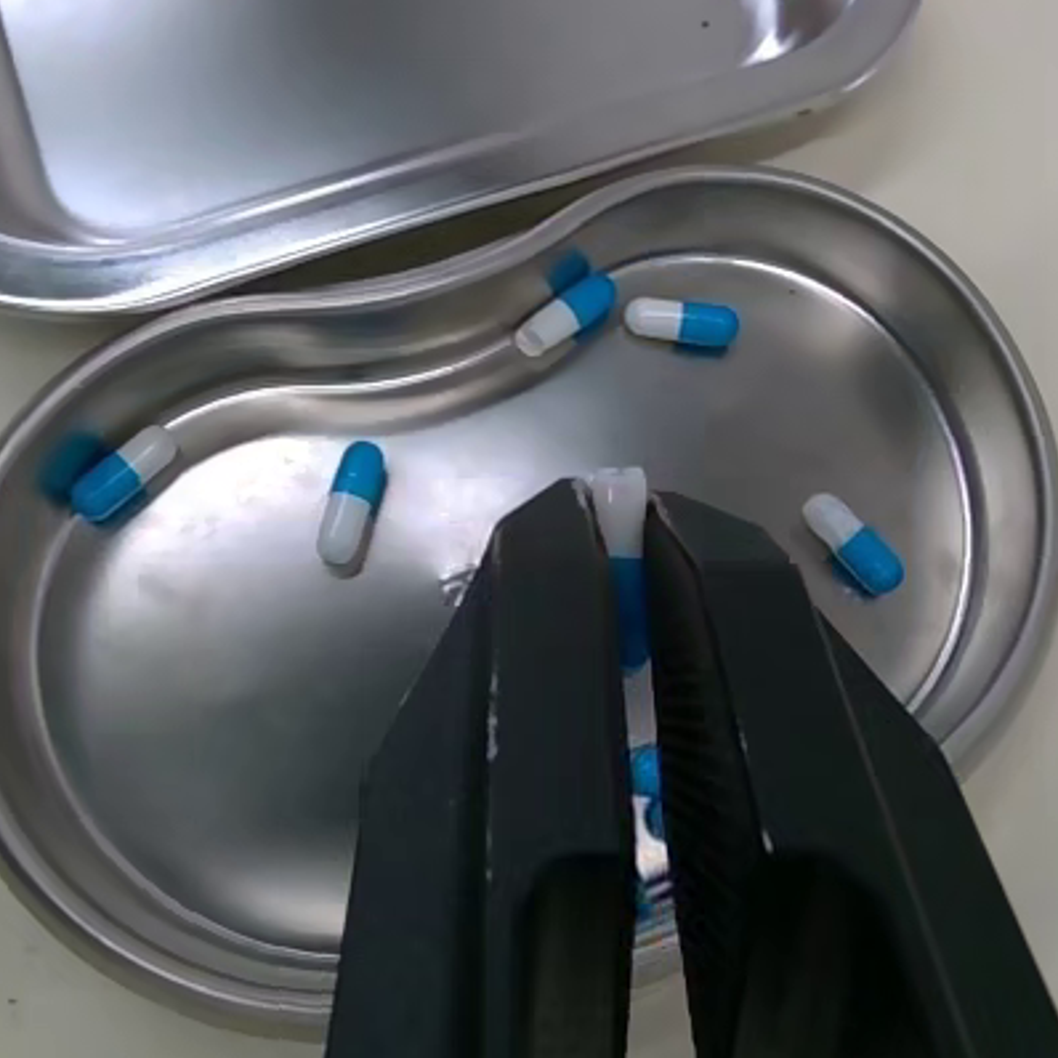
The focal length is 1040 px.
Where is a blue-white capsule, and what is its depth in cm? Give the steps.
Position in the image: (655, 317)
Edge pixels: (625, 318), (736, 329)
Size in the image = sqrt((736 - 625)**2 + (329 - 318)**2) = 112 px
Real size ~ 2.1 cm
Depth = focal length * real size / size in the image = 1040 * 2.1 / 112 = 19.5 cm
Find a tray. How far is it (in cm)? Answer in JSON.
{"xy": [490, 9], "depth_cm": 23.5}
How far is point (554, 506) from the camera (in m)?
0.092
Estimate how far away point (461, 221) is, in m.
0.182
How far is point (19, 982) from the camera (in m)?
0.155
